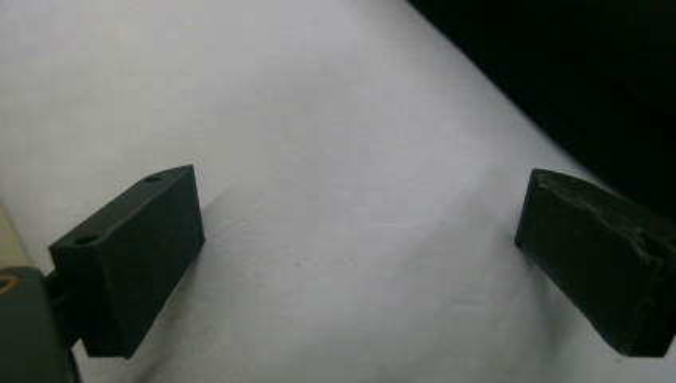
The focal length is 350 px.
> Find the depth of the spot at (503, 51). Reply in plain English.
Along the camera's viewing axis, the spot at (503, 51) is 5.1 in out.
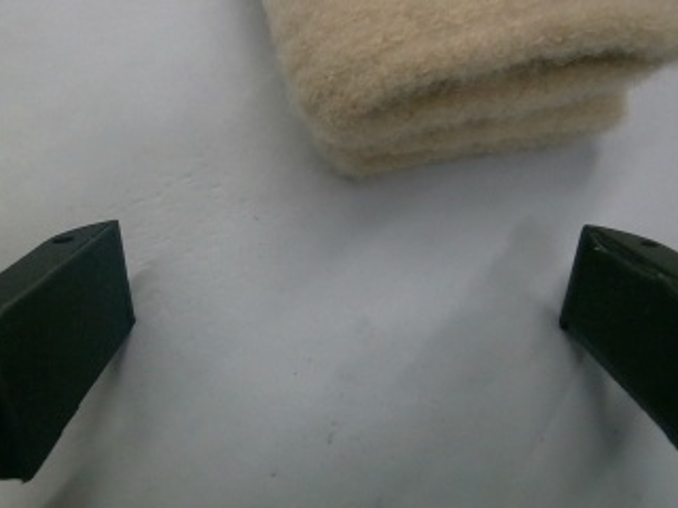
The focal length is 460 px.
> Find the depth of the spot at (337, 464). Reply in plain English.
Along the camera's viewing axis, the spot at (337, 464) is 3.4 in out.
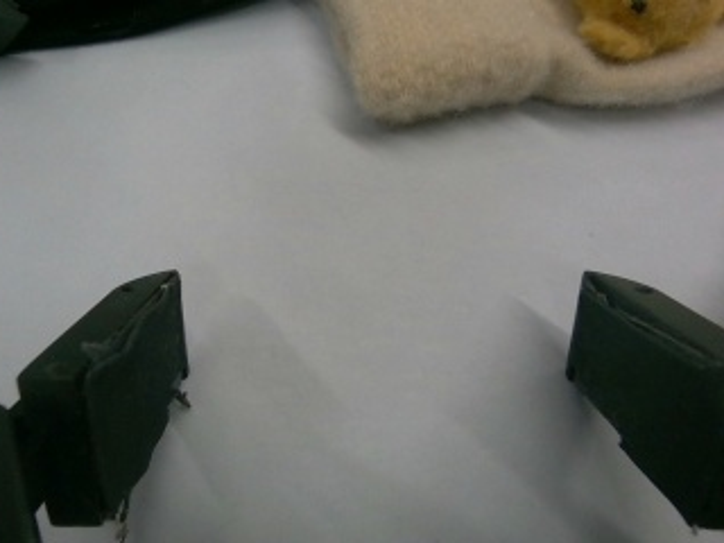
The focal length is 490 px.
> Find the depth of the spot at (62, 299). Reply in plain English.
Along the camera's viewing axis, the spot at (62, 299) is 4.2 in out.
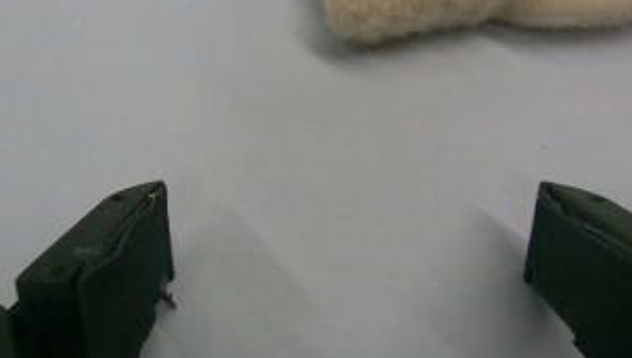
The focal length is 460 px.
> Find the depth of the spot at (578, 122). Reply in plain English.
Along the camera's viewing axis, the spot at (578, 122) is 4.9 in out.
